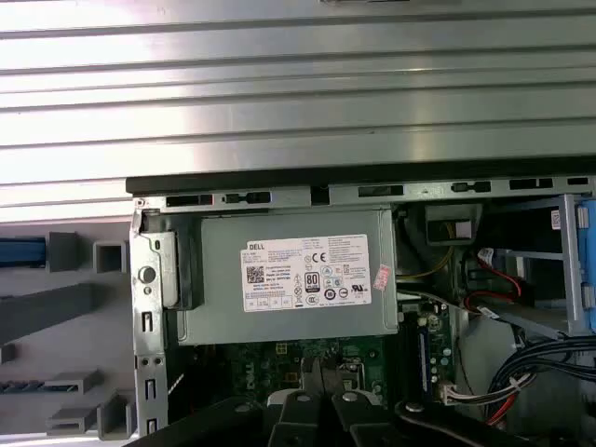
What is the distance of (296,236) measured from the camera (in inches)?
8.77

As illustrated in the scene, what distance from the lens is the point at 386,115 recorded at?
38.7 centimetres

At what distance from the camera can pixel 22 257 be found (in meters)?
0.307

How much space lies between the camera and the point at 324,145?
38.5 cm

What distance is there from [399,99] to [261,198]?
247mm

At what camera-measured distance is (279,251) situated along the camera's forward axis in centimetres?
22.3

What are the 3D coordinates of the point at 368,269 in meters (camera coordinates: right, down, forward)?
(0.042, 0.025, 0.224)

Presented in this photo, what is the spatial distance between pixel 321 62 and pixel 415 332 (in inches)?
11.47

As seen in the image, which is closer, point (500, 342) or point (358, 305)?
point (358, 305)

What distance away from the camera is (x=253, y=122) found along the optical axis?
1.261ft

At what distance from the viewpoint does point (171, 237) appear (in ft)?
0.689

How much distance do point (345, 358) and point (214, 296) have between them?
190mm

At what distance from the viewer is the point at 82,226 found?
1.228ft

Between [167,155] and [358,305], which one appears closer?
[358,305]

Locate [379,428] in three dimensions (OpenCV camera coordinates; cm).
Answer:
(2.0, 5.0, 9.0)

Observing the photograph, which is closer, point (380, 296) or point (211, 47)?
point (380, 296)

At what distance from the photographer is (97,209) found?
37.8 cm

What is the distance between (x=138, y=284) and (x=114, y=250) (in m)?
0.166

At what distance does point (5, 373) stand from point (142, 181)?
30.9 centimetres

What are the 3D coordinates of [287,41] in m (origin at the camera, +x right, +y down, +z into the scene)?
(-0.012, -0.197, 0.387)

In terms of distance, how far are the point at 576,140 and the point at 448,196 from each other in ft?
0.916
